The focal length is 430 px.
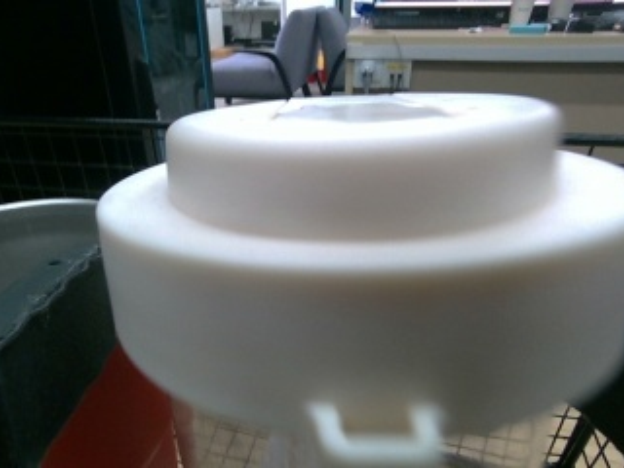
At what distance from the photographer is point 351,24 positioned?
5.003 feet

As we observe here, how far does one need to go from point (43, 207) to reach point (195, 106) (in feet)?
5.214

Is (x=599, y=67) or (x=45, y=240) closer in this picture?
(x=45, y=240)

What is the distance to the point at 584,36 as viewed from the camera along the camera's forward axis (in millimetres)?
1222

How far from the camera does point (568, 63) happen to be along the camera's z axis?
122.9 centimetres

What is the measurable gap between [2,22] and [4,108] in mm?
231

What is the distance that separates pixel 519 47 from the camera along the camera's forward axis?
121.7cm

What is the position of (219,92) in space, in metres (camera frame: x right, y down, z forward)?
(-0.654, -0.994, 2.935)

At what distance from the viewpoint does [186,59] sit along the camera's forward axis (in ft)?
4.930

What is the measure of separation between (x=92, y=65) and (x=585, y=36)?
1.337 meters

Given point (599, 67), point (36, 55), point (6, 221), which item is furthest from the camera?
point (599, 67)

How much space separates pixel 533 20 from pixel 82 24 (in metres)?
1.396

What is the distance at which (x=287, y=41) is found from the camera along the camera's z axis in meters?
2.890

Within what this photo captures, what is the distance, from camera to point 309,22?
2967 millimetres

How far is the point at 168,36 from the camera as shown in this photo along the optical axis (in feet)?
4.474

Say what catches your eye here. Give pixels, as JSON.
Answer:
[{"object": "white-lidded cup", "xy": [373, 264]}]

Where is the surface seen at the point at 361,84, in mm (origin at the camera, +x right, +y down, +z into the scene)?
(150, -459, 1318)

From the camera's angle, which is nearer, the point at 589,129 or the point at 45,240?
the point at 45,240
